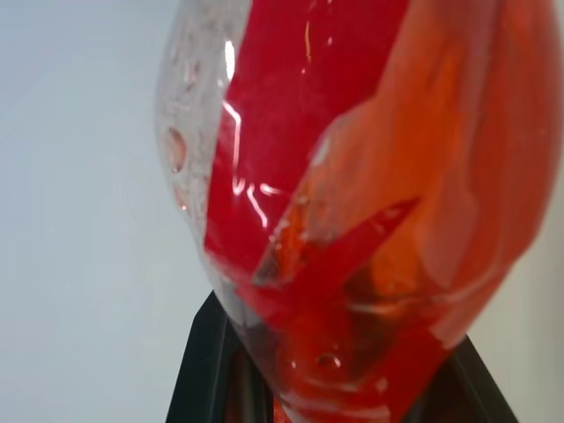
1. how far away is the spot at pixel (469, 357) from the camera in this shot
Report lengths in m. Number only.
0.070
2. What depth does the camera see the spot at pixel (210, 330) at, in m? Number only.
0.066
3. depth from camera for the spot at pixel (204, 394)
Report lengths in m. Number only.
0.059
